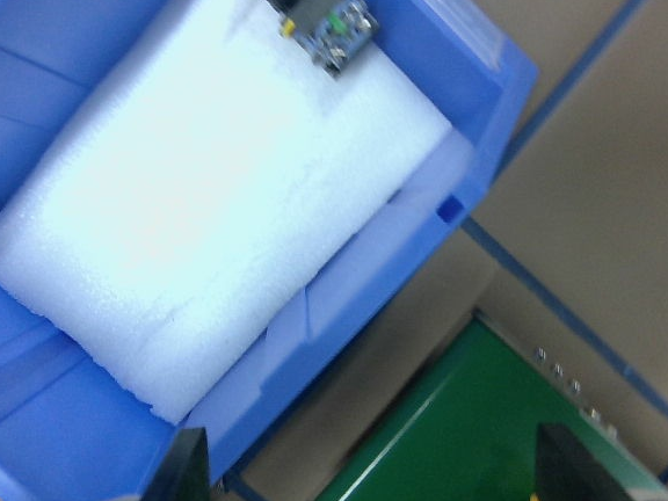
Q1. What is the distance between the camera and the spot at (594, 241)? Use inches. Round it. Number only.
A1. 15

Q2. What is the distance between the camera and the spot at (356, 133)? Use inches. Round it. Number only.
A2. 13

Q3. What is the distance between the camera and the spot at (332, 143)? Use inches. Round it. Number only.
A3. 13

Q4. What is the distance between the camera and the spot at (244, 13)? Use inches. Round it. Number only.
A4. 12

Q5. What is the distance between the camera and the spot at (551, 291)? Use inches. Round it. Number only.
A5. 15

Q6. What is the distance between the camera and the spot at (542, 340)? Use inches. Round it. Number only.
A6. 15

